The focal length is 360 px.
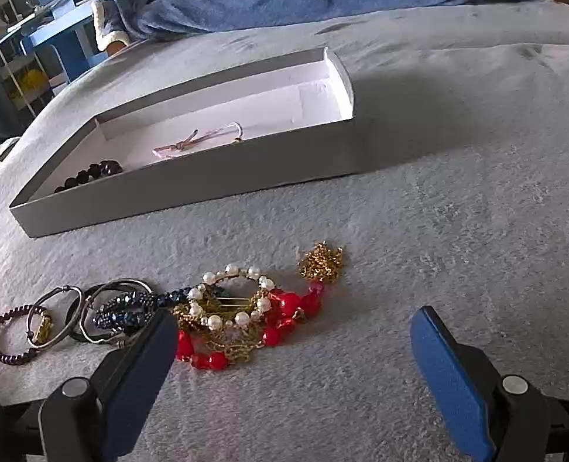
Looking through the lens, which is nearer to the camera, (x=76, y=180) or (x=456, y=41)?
(x=76, y=180)

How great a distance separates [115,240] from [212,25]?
35.07 inches

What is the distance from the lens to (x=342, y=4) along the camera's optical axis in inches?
31.40

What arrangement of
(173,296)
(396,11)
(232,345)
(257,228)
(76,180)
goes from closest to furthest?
(232,345), (173,296), (257,228), (76,180), (396,11)

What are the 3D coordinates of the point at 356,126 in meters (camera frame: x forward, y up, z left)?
(0.200, 0.061, -0.041)

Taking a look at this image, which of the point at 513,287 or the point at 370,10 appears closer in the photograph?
the point at 513,287

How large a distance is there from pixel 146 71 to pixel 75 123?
0.232 metres

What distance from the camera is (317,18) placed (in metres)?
0.825

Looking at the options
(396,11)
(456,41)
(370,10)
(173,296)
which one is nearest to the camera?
(173,296)

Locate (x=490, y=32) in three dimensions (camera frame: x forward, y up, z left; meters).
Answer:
(0.439, 0.313, -0.326)

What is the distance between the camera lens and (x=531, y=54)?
33.8cm

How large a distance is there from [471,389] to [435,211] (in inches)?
4.96

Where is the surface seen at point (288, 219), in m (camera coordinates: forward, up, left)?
(0.203, 0.006, -0.002)

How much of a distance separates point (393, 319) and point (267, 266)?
69mm

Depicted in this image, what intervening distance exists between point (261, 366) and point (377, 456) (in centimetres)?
5.8

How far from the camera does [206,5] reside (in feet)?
2.882

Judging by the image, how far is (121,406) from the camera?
7.1 cm

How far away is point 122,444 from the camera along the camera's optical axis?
66 mm

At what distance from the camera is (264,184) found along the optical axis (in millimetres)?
226

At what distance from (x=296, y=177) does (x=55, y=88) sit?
7.022 feet

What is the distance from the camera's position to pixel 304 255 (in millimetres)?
180

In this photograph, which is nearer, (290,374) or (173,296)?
(290,374)

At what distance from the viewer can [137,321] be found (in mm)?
163
